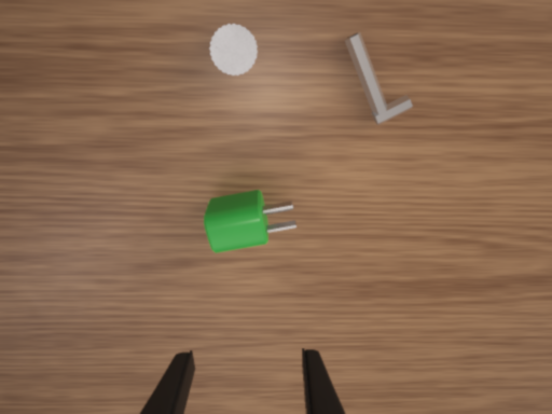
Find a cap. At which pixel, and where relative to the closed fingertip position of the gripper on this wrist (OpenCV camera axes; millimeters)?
(233, 49), offset (-10, -131, 36)

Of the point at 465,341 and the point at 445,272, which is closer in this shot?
the point at 445,272

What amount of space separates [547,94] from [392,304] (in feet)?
0.535

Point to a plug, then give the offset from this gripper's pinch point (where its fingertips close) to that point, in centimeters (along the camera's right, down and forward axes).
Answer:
[242, 220], offset (-0.8, -4.9, 5.7)

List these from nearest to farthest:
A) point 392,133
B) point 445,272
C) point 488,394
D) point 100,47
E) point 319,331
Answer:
point 100,47
point 392,133
point 445,272
point 319,331
point 488,394

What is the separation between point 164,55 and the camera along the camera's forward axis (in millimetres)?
183

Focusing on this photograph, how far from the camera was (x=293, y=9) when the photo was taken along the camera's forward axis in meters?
0.176

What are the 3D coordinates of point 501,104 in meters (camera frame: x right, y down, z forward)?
(0.128, -0.059, 0.199)

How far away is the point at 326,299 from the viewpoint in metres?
0.255

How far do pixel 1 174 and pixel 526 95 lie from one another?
1.009 feet

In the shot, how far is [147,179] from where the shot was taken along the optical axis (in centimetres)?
21.1

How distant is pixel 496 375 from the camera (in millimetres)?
295

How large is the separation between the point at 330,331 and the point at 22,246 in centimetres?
22.3

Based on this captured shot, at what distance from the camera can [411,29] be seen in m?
0.181

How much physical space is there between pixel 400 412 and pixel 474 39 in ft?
0.983

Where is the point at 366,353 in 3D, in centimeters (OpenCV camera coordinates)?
(7.2, 11.7, 27.9)

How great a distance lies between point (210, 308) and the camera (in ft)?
0.837

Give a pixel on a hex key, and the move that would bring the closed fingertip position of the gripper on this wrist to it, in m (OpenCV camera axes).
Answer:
[372,83], offset (0.061, -0.122, 0.055)

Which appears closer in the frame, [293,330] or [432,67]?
[432,67]

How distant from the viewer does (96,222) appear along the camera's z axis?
22.3cm
